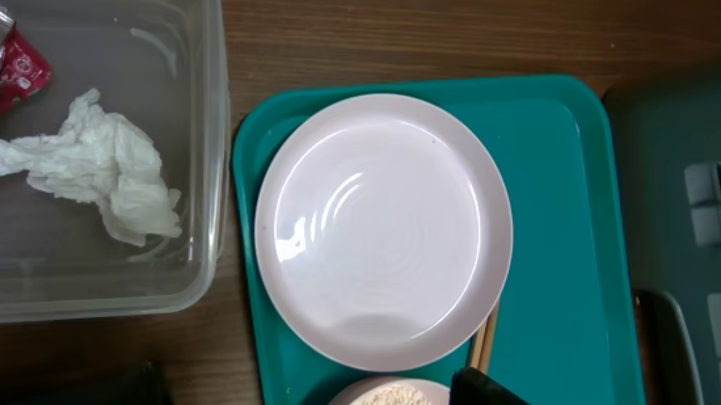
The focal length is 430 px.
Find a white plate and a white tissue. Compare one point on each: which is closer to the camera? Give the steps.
White plate: at (386, 218), depth ≈ 30.3 cm
White tissue: at (93, 164), depth ≈ 22.6 cm
Comparison: 22.6 < 30.3
Answer: white tissue
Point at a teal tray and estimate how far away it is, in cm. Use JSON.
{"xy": [565, 358], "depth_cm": 34.2}
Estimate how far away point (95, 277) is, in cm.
25.9
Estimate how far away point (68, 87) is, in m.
0.261
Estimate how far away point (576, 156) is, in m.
0.350
